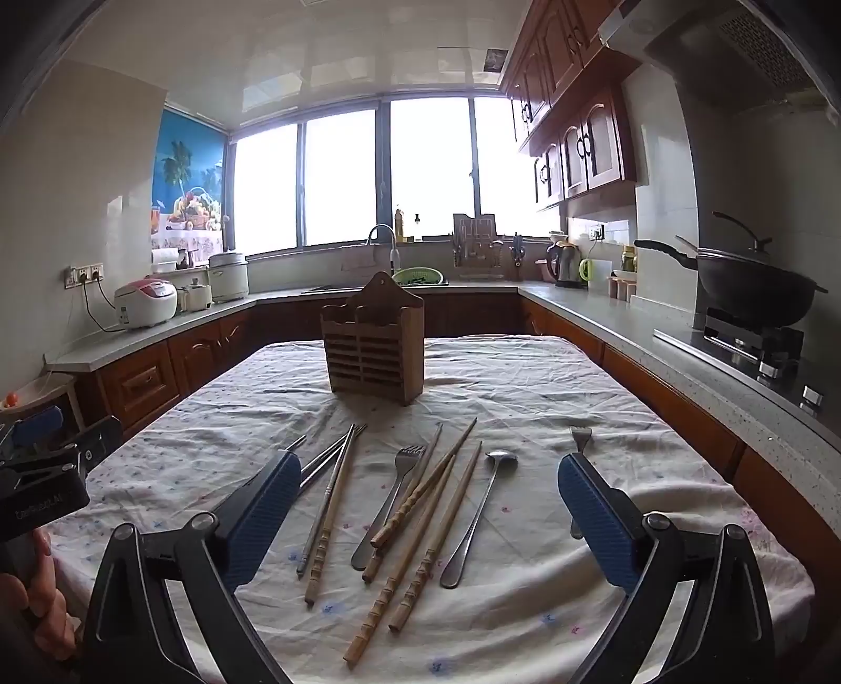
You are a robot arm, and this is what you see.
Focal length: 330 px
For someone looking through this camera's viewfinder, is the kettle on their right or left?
right

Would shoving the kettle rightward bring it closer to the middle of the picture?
no

